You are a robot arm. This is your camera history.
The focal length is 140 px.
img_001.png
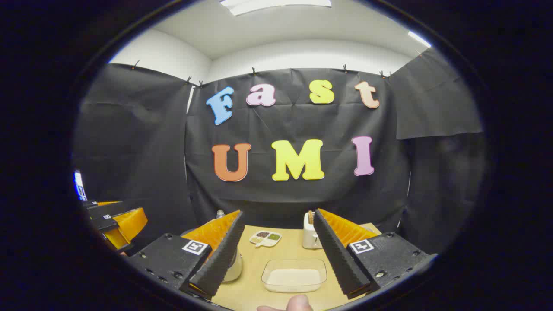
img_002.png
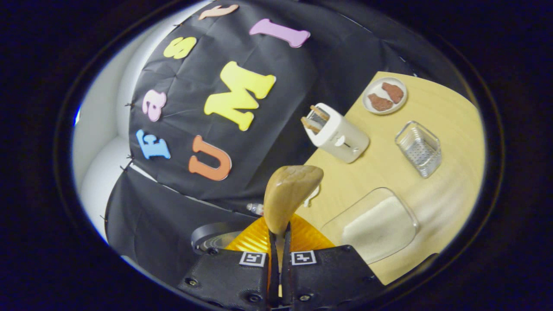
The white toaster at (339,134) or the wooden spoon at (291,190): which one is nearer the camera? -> the wooden spoon
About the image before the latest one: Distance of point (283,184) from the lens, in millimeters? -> approximately 959 mm
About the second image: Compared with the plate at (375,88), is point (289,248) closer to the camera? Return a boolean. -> true
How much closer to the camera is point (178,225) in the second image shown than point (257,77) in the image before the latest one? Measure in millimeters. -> 248 mm
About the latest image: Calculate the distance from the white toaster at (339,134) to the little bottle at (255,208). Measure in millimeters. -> approximately 558 mm
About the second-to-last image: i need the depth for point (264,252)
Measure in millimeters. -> approximately 554 mm
